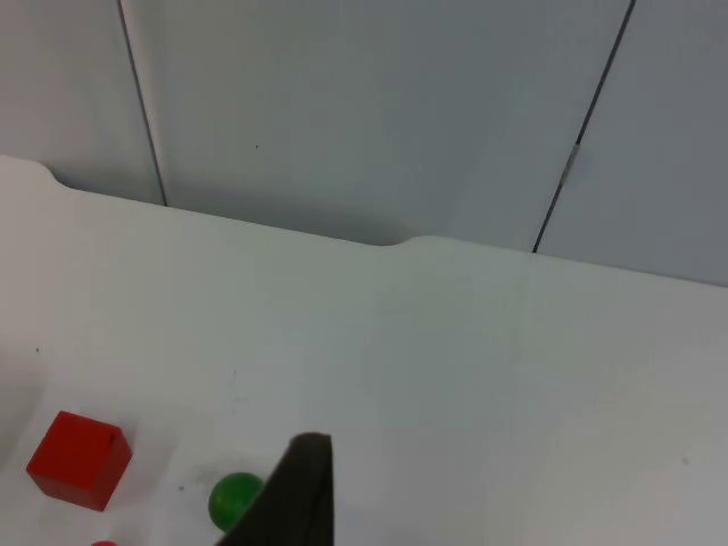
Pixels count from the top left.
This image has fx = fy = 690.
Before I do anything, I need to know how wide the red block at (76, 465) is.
Just about 2.5 in.

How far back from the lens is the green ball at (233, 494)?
It's roughly 19.9 in from the lens.

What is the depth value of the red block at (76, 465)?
It's 19.7 in away.

